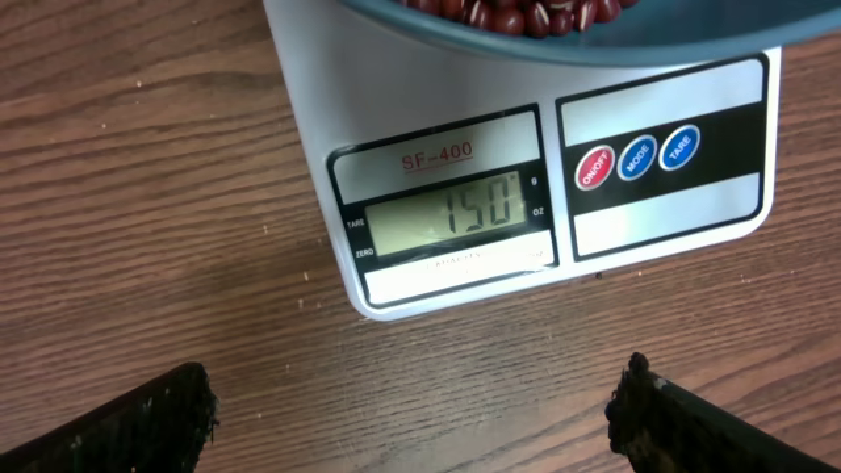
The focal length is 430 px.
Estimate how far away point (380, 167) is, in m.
0.135
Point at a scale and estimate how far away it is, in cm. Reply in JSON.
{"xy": [515, 176], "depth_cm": 13.9}
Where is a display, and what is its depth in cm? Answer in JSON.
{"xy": [475, 208], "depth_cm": 14.2}
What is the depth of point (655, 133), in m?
0.138
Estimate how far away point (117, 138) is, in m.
0.150
